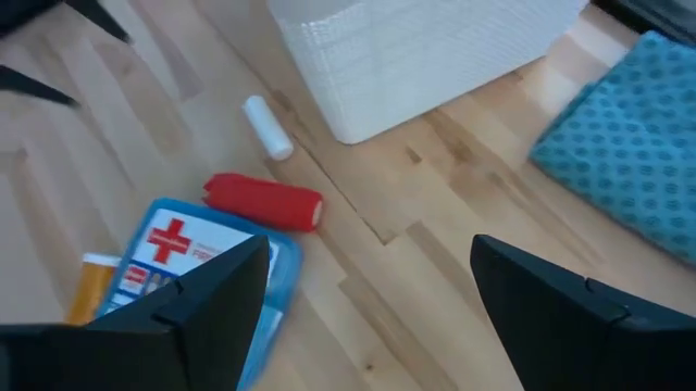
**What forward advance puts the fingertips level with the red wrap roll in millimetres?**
213 mm.

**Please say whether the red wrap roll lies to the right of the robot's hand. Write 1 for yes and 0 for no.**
0

